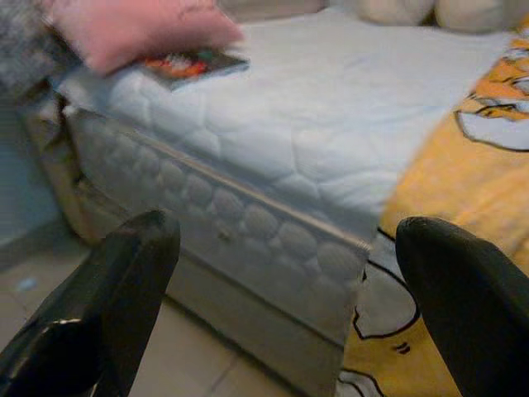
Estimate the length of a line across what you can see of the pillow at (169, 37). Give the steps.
Physical size ≈ 39.8 cm
Edges: (63, 37), (241, 37)
Size in pixels = 241 − 63 = 178 px
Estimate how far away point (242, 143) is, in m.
0.519
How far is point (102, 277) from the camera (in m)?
0.063
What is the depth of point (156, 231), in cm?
8.2
